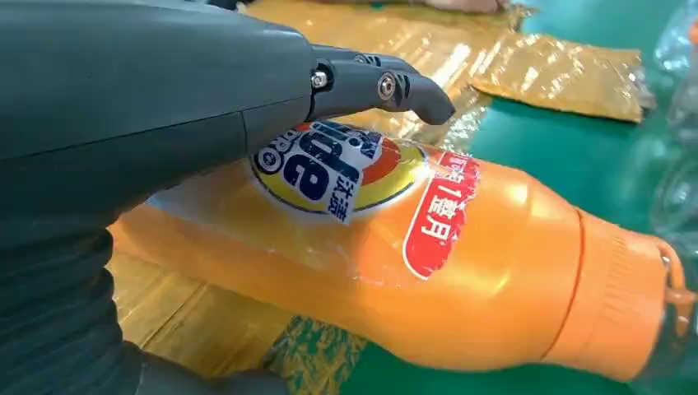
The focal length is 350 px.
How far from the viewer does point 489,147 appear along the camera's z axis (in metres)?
0.22

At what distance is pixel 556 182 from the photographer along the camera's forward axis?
7.89 inches

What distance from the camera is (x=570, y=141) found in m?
0.22

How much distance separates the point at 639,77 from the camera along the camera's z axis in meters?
0.27

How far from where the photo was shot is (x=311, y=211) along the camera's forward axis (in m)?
0.12

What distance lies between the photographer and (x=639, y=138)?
0.733 feet

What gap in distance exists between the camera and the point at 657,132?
226 mm

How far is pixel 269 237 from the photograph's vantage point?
120 millimetres

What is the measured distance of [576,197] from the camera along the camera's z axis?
0.630 feet
